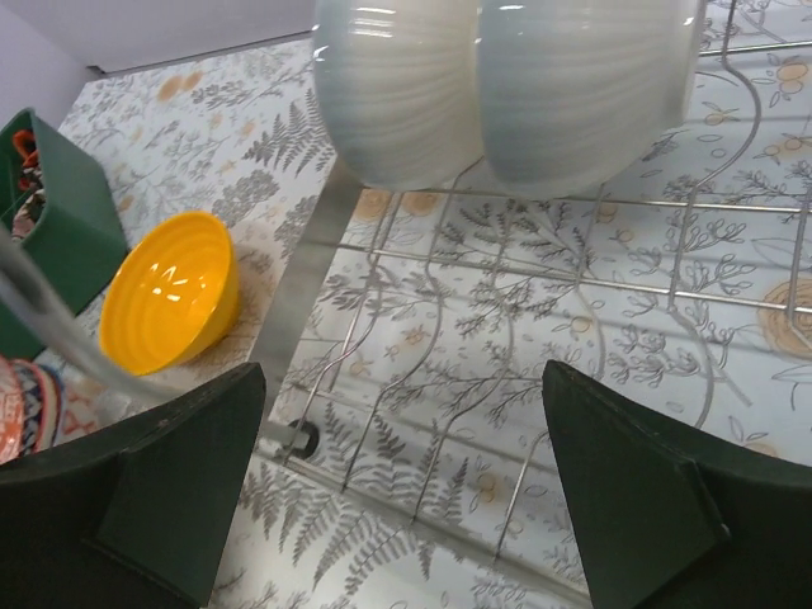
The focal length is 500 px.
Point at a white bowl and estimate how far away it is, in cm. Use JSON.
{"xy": [585, 79], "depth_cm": 16.5}
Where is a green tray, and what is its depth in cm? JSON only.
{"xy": [78, 244], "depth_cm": 43.4}
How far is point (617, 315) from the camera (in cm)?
25.0
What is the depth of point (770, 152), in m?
0.247
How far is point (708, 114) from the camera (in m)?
0.270
